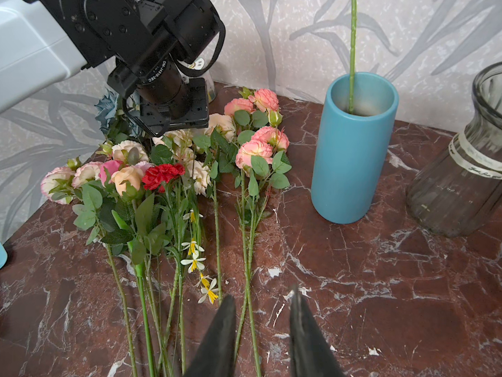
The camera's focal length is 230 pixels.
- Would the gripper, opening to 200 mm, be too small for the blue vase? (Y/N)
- N
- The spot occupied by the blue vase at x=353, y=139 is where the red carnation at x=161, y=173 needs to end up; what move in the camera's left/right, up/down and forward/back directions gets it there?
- right 266 mm / up 35 mm / back 151 mm
